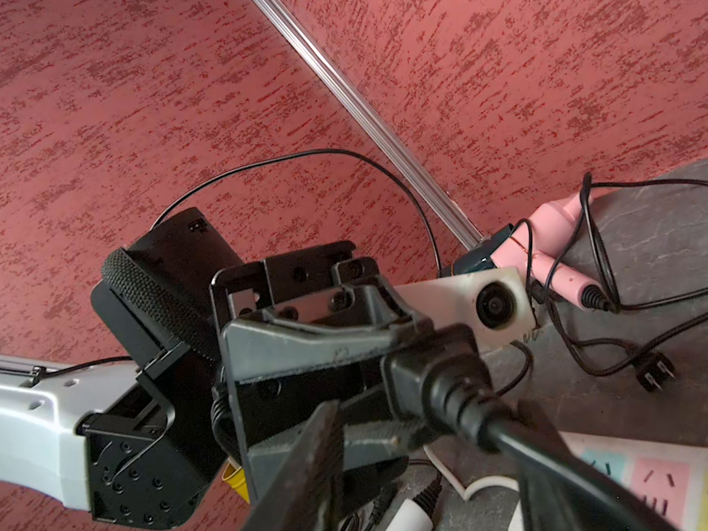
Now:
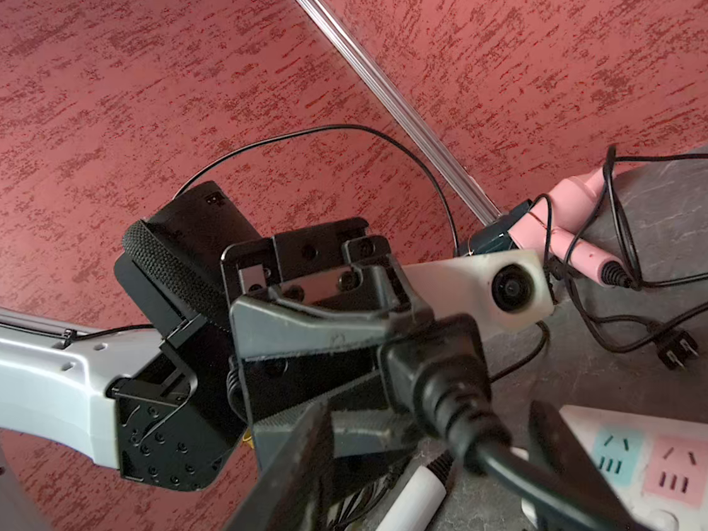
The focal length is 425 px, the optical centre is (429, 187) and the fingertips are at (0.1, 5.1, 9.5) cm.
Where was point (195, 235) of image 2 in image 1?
[176, 263]
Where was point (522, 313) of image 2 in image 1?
[506, 329]
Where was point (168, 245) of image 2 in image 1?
[150, 272]
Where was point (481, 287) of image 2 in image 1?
[467, 305]
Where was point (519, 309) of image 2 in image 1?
[503, 325]
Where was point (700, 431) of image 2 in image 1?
[678, 453]
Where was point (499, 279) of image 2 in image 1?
[482, 297]
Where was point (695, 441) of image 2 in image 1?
[673, 463]
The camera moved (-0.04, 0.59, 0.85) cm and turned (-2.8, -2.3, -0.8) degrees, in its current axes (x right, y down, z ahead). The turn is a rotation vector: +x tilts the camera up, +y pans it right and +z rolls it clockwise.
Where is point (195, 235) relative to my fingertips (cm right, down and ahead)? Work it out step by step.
Match in image 1: (176, 263)
Lens distortion: small, but non-square pixels can throw off triangulation
Depth by eye ~ 22.5 cm
Right of the camera = (x - centre x) * depth / focal length = (195 - 429) * 22.5 / 425 = -12.4 cm
Down from the camera = (y - centre y) * depth / focal length = (235 - 187) * 22.5 / 425 = 2.5 cm
From the fingertips = (right, down, depth) - fingertips = (-12.4, 2.5, 22.5) - (0.1, 5.1, 9.5) = (-12.5, -2.6, 13.0) cm
Between the fingers? no
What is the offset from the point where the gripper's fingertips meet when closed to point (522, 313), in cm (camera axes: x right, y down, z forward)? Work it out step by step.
Match in image 1: (506, 329)
Lens distortion: small
Without the rotation = (506, 329) rotated by (2.8, 2.3, 0.8) degrees = (521, 308)
Parallax in y = 308 - 313 = -5 px, too small to triangulate
Depth by eye ~ 20.7 cm
Right of the camera ~ 4.5 cm
Down from the camera ~ 5.7 cm
From the fingertips = (right, down, depth) - fingertips = (4.5, 5.7, 20.7) - (0.1, 5.1, 9.5) = (4.4, 0.6, 11.2) cm
Between the fingers? no
